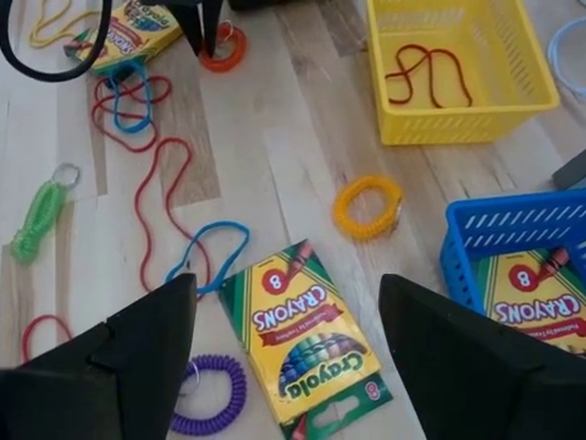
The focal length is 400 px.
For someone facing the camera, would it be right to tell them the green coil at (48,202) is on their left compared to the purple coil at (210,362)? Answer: no
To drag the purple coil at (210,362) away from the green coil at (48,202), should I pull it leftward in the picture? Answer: no
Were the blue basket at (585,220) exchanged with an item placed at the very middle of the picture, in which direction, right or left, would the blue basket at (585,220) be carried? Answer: left
